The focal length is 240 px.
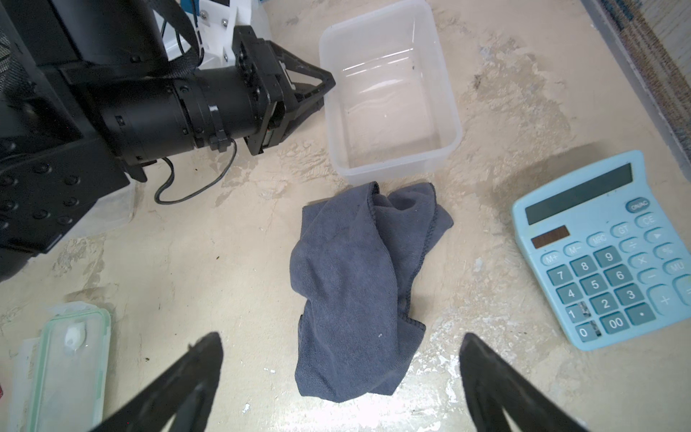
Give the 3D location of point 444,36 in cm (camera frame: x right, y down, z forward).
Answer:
(15.3, -24.7, 36.2)

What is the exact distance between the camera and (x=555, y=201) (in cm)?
24.5

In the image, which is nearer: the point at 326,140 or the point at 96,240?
the point at 326,140

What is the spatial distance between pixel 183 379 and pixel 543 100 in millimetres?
428

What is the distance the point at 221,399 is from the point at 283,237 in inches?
8.22

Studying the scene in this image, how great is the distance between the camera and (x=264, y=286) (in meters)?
0.340

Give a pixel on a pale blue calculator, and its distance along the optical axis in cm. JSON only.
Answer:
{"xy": [606, 247], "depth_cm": 23.9}

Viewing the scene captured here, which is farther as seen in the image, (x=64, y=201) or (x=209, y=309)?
(x=209, y=309)

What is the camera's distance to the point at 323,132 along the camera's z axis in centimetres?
37.5

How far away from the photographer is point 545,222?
0.250 metres

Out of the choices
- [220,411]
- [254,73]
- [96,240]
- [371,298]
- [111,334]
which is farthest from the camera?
[96,240]

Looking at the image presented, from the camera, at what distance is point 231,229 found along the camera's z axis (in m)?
0.376

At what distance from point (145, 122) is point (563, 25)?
0.503 m

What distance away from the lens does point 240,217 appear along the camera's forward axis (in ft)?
1.236

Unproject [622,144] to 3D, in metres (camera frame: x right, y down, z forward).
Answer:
(0.327, -0.075, 0.283)

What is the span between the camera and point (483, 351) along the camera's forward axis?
8.4 centimetres

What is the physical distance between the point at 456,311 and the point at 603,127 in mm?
270

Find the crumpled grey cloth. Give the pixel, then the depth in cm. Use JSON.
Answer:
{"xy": [355, 284], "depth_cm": 25.3}

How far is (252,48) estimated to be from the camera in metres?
0.206
